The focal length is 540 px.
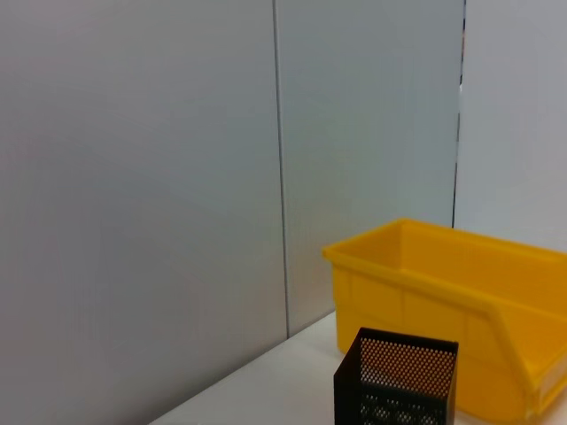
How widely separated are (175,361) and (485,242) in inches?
13.23

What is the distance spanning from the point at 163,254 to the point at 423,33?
19.87 inches

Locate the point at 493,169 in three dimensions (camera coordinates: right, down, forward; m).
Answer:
(0.340, -0.072, 0.856)

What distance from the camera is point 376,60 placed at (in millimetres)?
685

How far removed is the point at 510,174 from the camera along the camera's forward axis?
33.14 inches

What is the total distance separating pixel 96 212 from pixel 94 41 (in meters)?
0.131

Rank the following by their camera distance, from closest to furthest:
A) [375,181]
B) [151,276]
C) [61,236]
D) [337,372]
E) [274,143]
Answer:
[337,372] → [61,236] → [151,276] → [274,143] → [375,181]

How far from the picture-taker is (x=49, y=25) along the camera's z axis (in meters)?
0.383

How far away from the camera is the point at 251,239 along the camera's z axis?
1.856ft

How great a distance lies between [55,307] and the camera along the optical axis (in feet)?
1.376

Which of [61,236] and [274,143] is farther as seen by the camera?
[274,143]

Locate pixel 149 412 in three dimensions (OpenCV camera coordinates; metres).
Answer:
(-0.118, 0.182, 0.501)

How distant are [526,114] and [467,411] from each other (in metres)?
0.498

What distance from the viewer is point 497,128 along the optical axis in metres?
0.838

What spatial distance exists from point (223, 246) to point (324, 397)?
0.572 feet

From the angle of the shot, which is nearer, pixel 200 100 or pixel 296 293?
pixel 200 100

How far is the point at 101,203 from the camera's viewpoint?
434mm

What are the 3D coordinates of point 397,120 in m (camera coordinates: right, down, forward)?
(0.165, -0.130, 0.745)

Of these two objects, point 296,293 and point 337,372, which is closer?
point 337,372

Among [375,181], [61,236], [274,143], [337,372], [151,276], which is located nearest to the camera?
[337,372]

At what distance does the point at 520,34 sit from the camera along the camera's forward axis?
78.4 centimetres

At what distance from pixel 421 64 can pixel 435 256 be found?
1.001ft

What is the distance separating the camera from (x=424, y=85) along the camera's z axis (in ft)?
2.580
